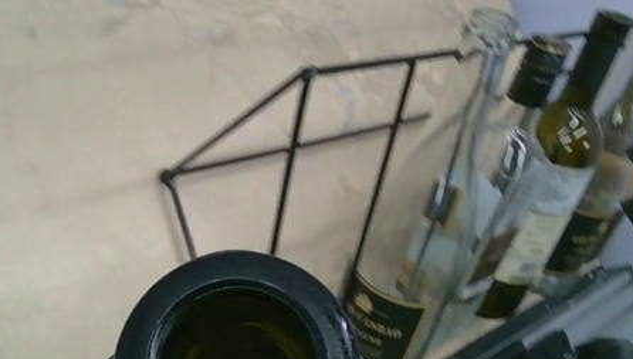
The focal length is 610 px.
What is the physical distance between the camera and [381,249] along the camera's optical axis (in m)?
0.43

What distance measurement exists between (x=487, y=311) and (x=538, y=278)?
78 mm

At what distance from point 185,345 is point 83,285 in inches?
14.25

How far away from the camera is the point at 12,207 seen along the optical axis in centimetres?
40.7

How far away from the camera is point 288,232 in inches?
21.26

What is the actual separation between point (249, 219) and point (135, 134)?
0.12m

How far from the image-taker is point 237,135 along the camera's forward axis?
0.53 meters

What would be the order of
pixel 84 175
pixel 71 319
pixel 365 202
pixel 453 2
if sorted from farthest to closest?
1. pixel 453 2
2. pixel 365 202
3. pixel 84 175
4. pixel 71 319

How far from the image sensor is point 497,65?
379mm

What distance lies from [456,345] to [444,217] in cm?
24.7

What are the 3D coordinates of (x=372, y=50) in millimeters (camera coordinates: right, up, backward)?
(58, 136, -663)

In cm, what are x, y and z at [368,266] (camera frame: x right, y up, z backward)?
(3.6, -6.3, -44.1)

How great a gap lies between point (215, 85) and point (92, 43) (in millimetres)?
107

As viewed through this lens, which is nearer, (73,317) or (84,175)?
(73,317)

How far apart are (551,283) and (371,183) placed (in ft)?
0.71

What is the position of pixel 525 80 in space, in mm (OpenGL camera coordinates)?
(146, 69, -445)

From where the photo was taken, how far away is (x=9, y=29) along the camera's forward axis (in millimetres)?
437

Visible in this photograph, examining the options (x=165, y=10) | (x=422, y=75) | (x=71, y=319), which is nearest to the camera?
(x=71, y=319)

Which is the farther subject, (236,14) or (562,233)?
(562,233)

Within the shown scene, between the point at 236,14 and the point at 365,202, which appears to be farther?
the point at 365,202

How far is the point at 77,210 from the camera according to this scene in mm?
433

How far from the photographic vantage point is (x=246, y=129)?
0.54m

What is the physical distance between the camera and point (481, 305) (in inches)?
23.20
